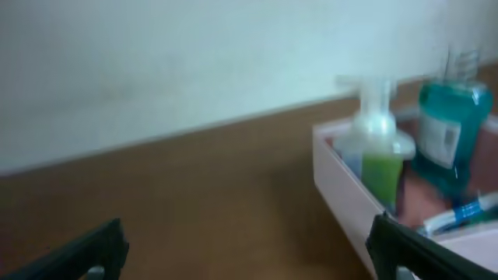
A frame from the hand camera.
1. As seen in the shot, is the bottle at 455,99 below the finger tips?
no
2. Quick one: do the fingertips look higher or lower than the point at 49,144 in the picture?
lower
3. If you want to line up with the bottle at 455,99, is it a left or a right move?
right
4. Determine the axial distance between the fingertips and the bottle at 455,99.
around 19.9 centimetres
